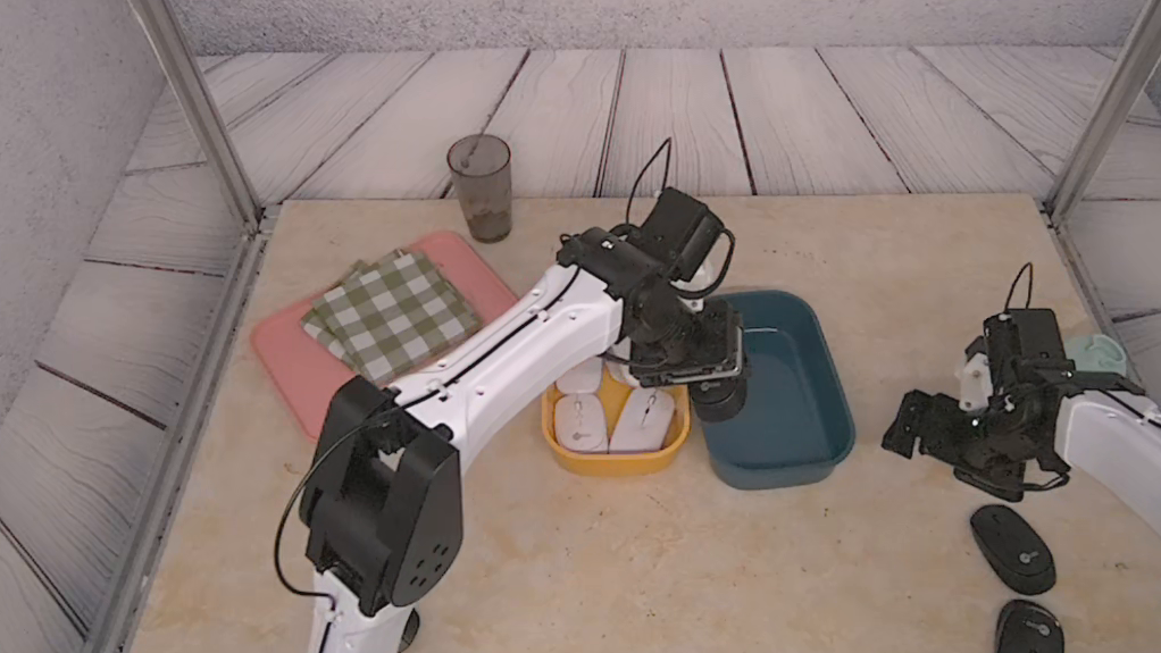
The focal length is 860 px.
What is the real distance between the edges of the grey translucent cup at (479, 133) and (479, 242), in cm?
15.0
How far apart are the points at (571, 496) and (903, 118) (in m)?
0.676
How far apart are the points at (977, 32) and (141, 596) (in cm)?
115.6
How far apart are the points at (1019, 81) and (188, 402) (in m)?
1.150
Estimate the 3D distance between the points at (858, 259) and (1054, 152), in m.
0.321
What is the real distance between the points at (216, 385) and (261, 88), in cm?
38.8
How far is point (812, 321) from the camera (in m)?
1.028
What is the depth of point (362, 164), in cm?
122.2
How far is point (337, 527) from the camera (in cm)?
54.3
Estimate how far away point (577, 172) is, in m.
1.231
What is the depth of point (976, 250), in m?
1.202
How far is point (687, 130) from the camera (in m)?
1.178
